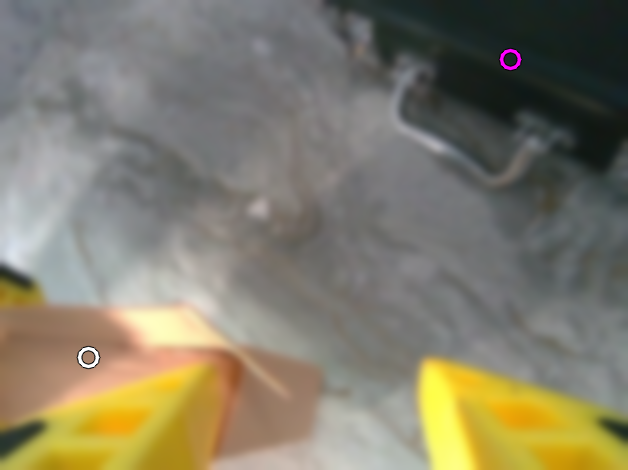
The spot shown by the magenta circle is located 192 millimeters from the end effector's fingertips.
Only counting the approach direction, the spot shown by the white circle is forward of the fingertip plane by 53 millimeters.
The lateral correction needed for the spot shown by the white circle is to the left.
